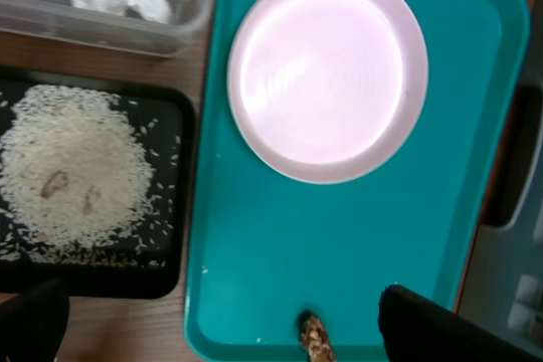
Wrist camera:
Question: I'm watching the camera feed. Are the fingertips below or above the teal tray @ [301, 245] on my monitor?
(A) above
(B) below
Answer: B

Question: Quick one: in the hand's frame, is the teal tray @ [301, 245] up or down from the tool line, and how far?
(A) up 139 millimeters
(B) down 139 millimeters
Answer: B

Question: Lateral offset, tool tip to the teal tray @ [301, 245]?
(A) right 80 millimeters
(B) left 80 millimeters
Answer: A

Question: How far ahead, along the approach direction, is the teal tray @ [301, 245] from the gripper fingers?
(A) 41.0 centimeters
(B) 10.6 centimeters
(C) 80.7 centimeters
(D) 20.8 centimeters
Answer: D

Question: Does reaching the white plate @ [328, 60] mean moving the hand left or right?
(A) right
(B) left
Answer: A

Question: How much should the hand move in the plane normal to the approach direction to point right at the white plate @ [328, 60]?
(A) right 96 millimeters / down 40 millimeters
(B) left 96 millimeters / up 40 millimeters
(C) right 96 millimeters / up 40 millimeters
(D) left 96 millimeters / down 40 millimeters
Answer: C

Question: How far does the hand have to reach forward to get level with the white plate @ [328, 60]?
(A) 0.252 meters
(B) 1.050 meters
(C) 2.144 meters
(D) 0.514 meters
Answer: A

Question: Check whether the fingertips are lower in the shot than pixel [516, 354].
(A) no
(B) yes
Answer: A

